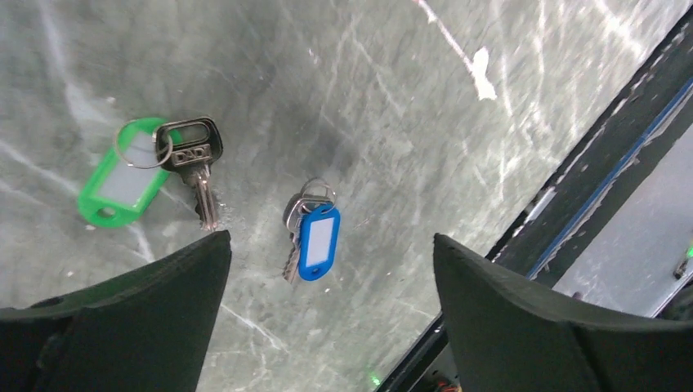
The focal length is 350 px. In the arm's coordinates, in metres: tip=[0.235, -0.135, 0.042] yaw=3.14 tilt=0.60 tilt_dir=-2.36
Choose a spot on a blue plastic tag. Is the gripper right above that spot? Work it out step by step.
Blue plastic tag: at (321, 222)
Going straight down, the gripper lands at: (304, 204)
Gap right in the picture ~ 0.008 m
Gap up in the picture ~ -0.011 m
Picture right, in the arm's axes = (cos(yaw), sin(yaw)) = (cos(3.14), sin(3.14)) = (-1.000, 0.002)
Picture up, in the arm's axes = (-sin(yaw), cos(yaw)) = (-0.002, -1.000)
Move = gap right * picture right + gap up * picture up = 0.008 * (-1.000, 0.002) + (-0.011) * (-0.002, -1.000) = (-0.008, 0.011) m
Goal = tip + move = (0.235, -0.135) + (-0.008, 0.011) = (0.227, -0.124) m
Distance to move = sqrt((-0.008)**2 + 0.011**2) = 0.014 m
Lined up (within 0.02 m)? 0.014 < 0.02, so yes
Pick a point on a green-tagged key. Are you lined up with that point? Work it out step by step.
Green-tagged key: at (121, 188)
Going straight down, the gripper lands at: (304, 204)
Gap right in the picture ~ -0.074 m
Gap up in the picture ~ 0.026 m
Picture right, in the arm's axes = (cos(yaw), sin(yaw)) = (cos(3.14), sin(3.14)) = (-1.000, 0.002)
Picture up, in the arm's axes = (-sin(yaw), cos(yaw)) = (-0.002, -1.000)
Move = gap right * picture right + gap up * picture up = -0.074 * (-1.000, 0.002) + 0.026 * (-0.002, -1.000) = (0.074, -0.026) m
Goal = tip + move = (0.235, -0.135) + (0.074, -0.026) = (0.309, -0.161) m
Distance to move = sqrt(0.074**2 + (-0.026)**2) = 0.078 m
Lined up (within 0.02 m)? 0.078 >= 0.02, so no
